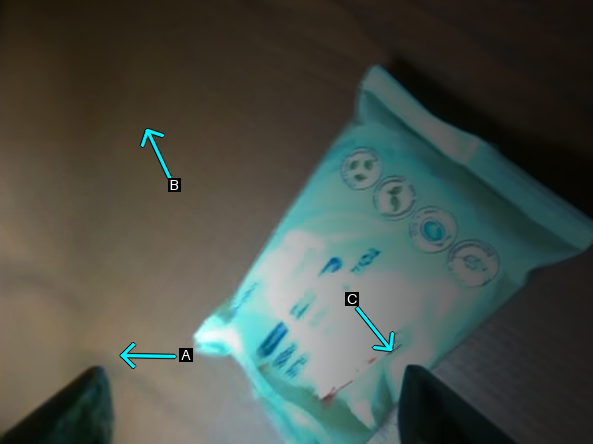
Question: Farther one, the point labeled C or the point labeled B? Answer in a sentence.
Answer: Checking the point labeled C against the point labeled B, the farther from the camera turns out to be the point labeled B.

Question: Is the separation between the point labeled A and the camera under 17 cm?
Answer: no

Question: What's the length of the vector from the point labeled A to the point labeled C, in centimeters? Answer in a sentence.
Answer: The vector from the point labeled A to the point labeled C has a length of 16.7 cm.

